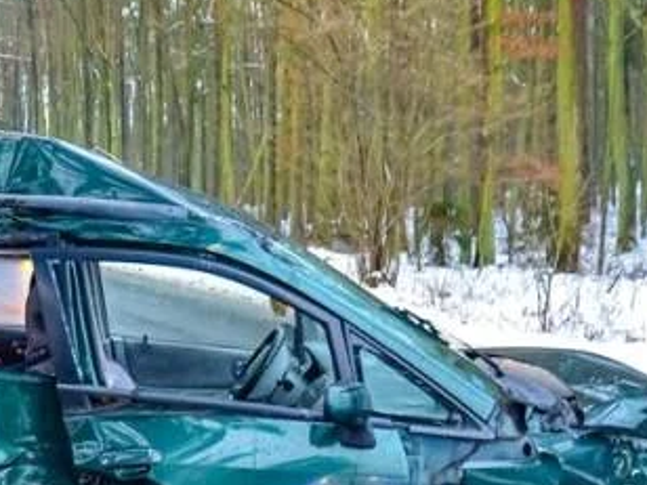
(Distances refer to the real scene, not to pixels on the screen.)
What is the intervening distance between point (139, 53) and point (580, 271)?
2498 centimetres

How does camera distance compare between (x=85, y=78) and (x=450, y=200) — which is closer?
(x=450, y=200)

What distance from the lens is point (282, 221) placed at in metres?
36.2

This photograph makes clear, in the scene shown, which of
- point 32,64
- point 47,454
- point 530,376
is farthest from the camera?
point 32,64

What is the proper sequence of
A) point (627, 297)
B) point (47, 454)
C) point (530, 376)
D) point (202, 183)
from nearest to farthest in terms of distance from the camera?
point (47, 454) → point (530, 376) → point (627, 297) → point (202, 183)

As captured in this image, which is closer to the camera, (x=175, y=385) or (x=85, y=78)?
(x=175, y=385)

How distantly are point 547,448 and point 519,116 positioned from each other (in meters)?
19.7

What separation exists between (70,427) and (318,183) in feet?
71.4

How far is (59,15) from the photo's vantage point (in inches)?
1918

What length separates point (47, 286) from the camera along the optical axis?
174 inches

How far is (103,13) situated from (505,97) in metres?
21.8

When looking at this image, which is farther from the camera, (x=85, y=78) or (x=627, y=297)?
(x=85, y=78)

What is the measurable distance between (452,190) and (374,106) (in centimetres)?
843

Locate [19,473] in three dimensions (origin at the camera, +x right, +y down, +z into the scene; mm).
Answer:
(-1079, 820, 4286)

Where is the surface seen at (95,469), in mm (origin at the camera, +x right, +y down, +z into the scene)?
(-783, 780, 4175)

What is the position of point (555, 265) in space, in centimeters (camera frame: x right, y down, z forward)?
(406, 44, 2263)

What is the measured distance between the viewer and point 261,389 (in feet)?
15.3

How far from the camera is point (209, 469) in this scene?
420cm

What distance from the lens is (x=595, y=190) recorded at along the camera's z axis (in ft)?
106

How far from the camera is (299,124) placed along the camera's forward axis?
29.5 metres

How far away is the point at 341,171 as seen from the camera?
21.1m

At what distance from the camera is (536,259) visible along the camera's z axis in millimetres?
26780

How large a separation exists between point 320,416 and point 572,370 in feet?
5.32
